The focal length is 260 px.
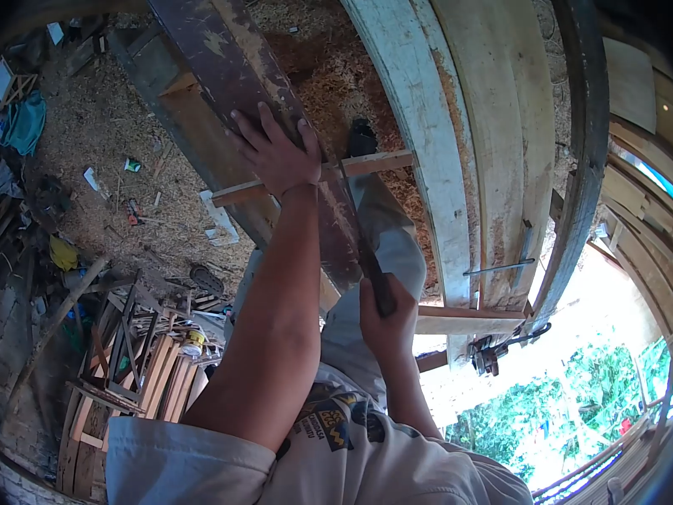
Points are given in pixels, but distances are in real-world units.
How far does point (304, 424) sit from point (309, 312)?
113 mm

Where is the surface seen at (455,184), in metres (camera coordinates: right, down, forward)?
(0.254, -0.146, 0.497)

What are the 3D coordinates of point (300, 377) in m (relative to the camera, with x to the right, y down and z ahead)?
(-0.030, 0.106, 0.201)

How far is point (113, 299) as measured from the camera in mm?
1444

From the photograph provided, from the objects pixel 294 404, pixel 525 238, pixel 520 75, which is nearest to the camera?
pixel 294 404

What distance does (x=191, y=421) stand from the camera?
5.61 inches

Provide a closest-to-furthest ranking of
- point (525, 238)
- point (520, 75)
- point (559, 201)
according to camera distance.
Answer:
point (520, 75), point (525, 238), point (559, 201)

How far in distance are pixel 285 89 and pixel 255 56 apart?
7.8 centimetres

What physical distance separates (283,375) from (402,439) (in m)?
0.145

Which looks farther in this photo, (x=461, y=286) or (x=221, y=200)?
(x=461, y=286)

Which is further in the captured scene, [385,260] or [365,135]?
[365,135]

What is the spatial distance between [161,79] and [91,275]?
1768 mm

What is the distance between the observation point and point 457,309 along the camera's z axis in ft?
2.610

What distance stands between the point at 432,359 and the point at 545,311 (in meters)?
0.747

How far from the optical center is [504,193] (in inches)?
19.99

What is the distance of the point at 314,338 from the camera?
24.2 centimetres

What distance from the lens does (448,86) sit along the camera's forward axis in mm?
362

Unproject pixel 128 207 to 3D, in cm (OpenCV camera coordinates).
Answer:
(-116.6, -26.6, 109.3)

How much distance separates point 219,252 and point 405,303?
1291 millimetres

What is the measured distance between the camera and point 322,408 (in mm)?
233

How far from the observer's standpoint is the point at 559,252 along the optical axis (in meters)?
0.674

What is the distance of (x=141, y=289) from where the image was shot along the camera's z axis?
59.64 inches

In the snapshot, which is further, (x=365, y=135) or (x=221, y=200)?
(x=365, y=135)
